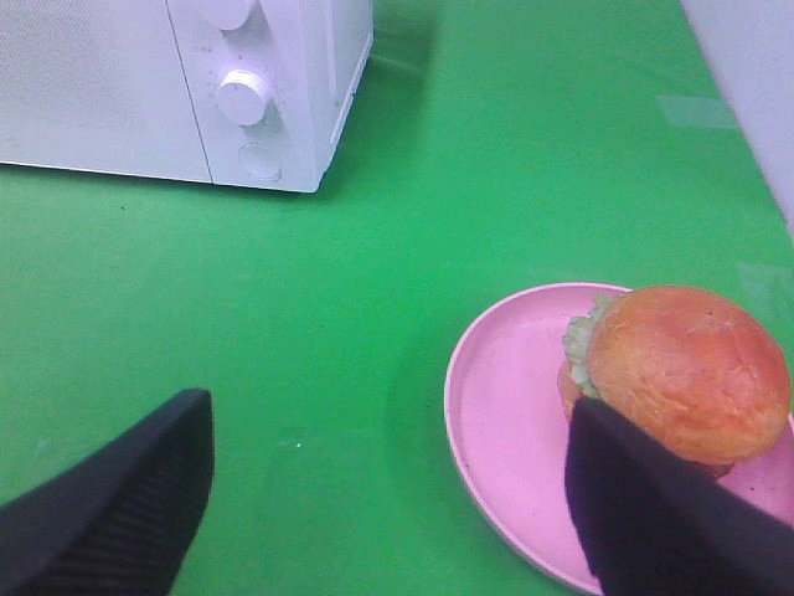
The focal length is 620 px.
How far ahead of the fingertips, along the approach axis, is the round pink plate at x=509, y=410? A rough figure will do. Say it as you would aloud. twenty-four centimetres
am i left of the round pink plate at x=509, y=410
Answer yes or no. yes
